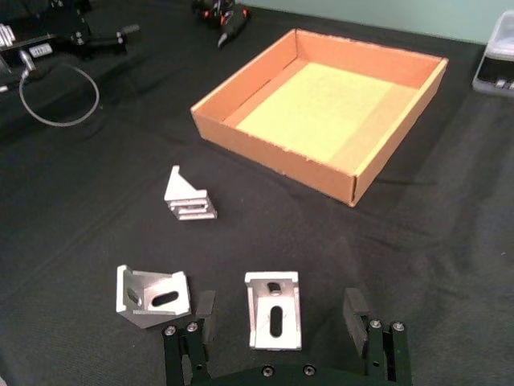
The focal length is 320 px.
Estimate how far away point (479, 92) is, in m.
0.359
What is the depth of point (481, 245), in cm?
24.5
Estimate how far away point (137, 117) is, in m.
0.424
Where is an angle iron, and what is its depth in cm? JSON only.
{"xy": [275, 319], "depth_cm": 22.6}
